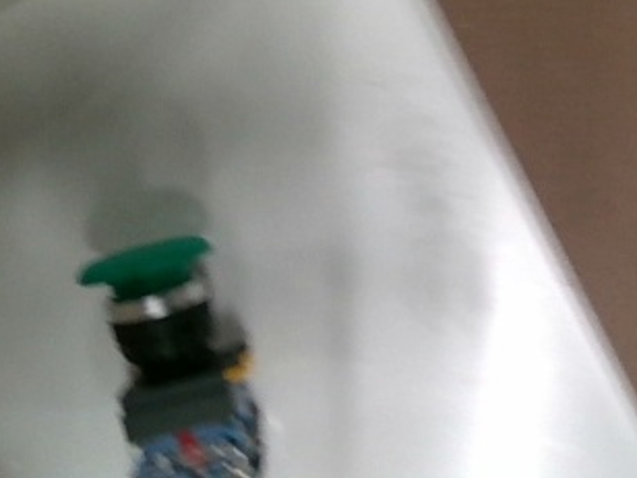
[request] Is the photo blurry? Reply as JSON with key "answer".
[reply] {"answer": "yes"}
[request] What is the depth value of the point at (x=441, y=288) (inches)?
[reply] ~11.0 in
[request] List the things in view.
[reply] green-topped push button, shiny pale surface, brown area
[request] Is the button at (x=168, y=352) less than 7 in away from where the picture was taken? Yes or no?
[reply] no
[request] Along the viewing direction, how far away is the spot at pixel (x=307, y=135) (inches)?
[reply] ~11.0 in
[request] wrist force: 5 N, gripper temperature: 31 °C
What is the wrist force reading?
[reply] 5 N
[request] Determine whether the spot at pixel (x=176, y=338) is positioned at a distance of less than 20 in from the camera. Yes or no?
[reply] yes
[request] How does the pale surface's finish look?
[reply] smooth and shiny
